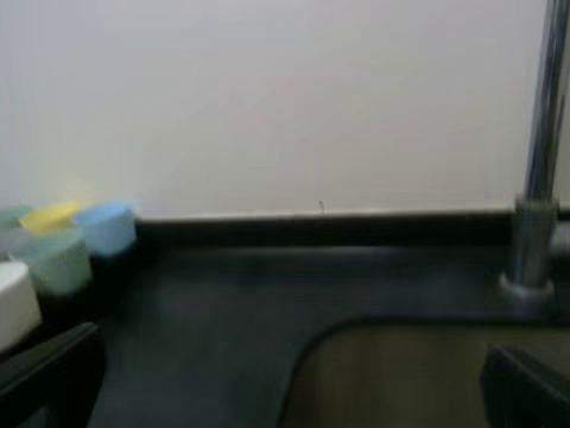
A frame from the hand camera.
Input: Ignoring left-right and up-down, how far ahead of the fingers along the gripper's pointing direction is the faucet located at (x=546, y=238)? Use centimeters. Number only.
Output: 23.6
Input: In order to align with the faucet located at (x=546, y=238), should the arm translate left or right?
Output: right
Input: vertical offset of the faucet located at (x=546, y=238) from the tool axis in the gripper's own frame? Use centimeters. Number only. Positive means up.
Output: -11.2
